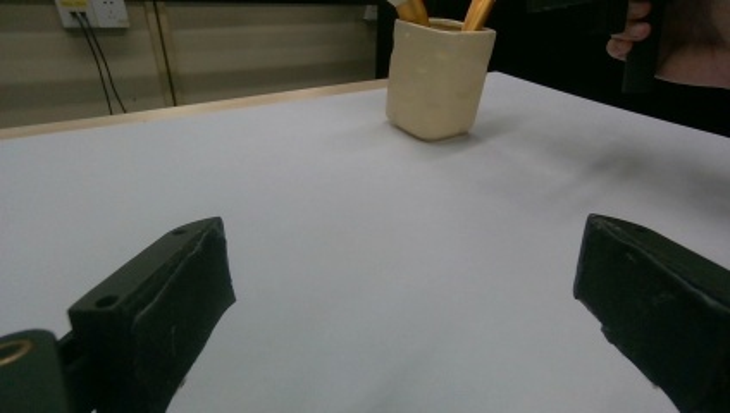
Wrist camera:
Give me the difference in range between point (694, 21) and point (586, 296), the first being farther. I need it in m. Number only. 0.231
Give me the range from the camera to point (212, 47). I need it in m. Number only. 1.386
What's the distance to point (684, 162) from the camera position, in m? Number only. 0.406
